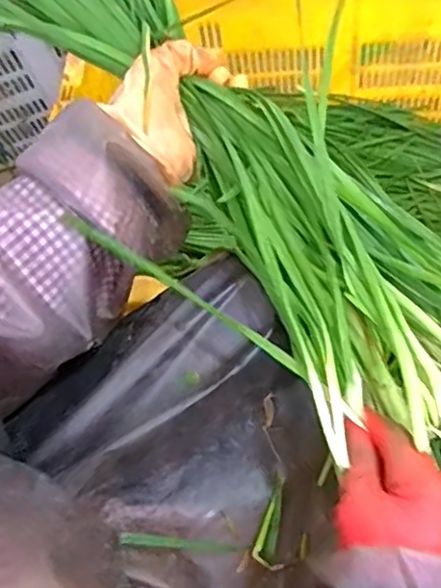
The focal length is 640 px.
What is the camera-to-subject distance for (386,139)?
1.009 meters

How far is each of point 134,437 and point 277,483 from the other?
0.118 metres

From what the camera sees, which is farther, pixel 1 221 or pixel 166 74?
pixel 166 74

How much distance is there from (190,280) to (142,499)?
0.541 feet

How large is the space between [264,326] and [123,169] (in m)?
0.141

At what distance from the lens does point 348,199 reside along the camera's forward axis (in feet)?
1.495

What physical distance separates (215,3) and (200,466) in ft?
2.133

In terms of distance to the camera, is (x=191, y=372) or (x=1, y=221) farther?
(x=191, y=372)

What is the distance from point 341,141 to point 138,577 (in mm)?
730

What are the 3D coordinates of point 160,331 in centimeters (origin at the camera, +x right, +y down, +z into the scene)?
(-4.0, 2.8, 45.6)

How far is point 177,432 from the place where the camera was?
445 millimetres

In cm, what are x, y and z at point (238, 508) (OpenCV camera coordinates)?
(1.6, 16.3, 47.0)

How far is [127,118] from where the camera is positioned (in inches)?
17.13

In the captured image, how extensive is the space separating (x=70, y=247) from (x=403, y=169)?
0.705 metres

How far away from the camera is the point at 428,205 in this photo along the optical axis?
0.962 metres

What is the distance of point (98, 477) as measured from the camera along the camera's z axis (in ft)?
1.436

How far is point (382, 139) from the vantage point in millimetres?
1008

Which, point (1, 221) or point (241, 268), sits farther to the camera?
point (241, 268)

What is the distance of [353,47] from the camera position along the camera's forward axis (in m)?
0.919

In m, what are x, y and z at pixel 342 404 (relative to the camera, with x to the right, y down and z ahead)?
(0.073, 0.066, 0.364)

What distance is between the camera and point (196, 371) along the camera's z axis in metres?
0.454
